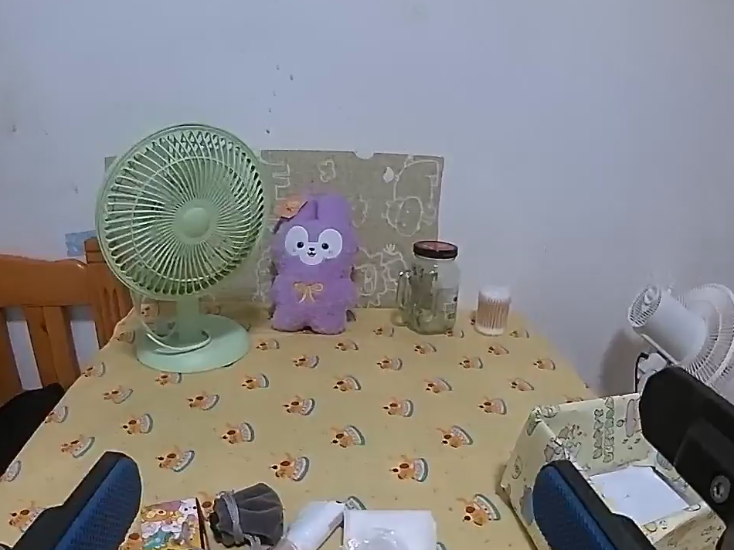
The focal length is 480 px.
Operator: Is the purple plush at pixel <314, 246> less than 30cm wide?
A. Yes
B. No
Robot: A. Yes
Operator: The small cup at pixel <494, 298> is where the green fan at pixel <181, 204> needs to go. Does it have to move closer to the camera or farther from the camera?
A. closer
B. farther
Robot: B. farther
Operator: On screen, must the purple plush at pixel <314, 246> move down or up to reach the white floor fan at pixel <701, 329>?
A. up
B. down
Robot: B. down
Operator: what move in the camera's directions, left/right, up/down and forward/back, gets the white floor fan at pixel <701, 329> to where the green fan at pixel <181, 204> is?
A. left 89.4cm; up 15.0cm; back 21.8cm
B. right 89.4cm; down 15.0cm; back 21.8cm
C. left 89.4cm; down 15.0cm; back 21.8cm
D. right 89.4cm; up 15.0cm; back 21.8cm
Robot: A. left 89.4cm; up 15.0cm; back 21.8cm
